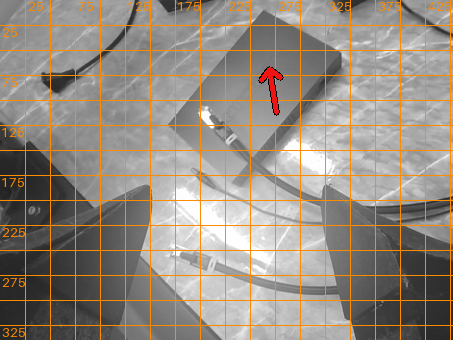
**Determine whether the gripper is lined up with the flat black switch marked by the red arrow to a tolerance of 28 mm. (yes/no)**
no

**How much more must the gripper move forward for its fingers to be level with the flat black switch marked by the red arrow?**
171 mm

